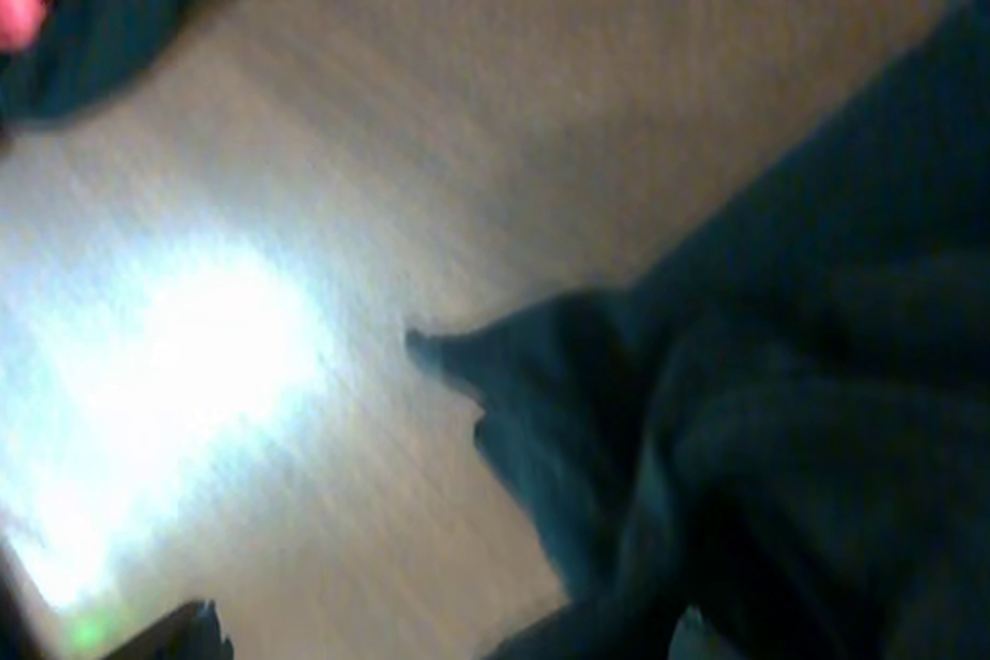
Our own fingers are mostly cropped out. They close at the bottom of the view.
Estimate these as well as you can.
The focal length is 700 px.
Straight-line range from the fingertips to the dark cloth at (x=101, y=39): 29.3 centimeters.
